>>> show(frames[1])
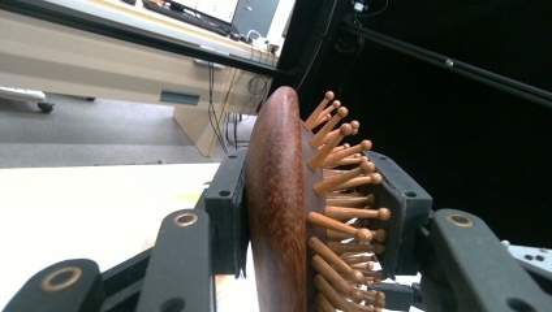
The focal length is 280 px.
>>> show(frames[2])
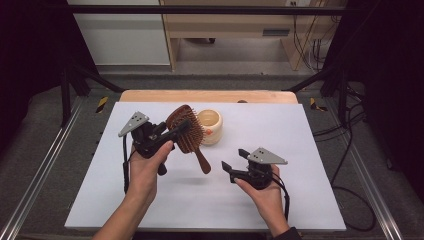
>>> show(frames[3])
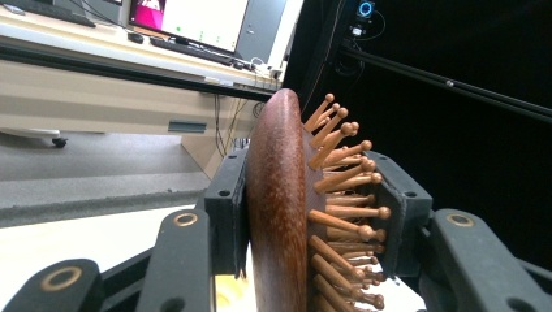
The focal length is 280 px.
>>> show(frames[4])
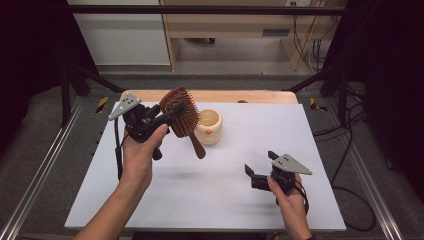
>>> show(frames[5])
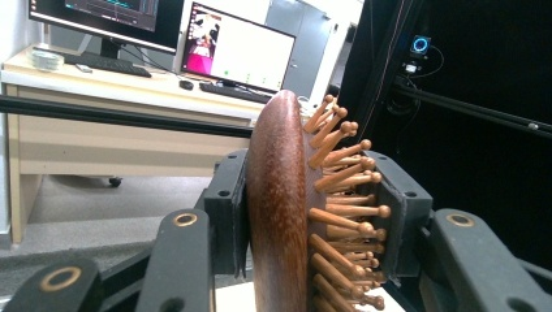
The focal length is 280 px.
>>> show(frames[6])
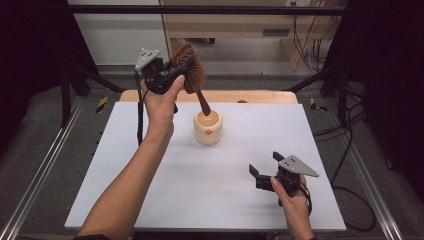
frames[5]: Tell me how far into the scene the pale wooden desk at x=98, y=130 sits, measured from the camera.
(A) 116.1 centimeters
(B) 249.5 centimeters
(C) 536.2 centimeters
A
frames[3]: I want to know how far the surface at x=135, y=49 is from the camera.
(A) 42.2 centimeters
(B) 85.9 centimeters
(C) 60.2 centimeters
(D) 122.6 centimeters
D
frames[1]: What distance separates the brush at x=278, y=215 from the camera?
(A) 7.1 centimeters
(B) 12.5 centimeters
A
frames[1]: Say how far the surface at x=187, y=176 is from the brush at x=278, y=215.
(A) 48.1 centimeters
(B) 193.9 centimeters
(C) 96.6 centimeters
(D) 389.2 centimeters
A
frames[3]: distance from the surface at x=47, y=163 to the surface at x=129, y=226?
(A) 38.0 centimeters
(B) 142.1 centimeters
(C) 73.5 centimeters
B
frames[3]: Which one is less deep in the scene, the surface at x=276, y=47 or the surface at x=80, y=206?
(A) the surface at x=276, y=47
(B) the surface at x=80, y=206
B
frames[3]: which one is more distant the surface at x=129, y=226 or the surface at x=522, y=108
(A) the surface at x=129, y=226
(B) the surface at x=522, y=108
B
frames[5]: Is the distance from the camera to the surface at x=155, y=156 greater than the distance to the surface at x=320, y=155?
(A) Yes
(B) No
A
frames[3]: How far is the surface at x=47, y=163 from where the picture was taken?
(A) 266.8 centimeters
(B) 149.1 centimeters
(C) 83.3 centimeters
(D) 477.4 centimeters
B
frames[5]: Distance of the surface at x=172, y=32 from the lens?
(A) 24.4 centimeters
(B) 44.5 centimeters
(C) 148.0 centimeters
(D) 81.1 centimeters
C
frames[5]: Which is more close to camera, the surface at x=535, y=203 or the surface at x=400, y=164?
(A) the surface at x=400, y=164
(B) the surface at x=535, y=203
B
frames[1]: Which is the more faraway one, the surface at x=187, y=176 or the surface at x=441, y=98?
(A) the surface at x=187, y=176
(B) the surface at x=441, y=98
B
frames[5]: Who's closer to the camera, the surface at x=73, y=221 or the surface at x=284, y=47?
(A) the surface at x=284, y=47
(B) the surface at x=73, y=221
B
